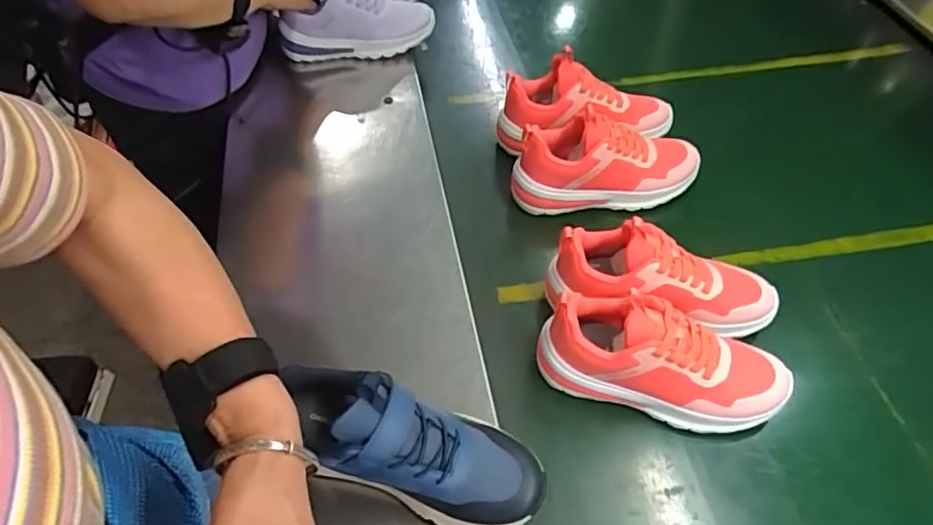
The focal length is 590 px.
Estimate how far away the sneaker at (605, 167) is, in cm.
67.9
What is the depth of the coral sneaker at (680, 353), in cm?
53.0
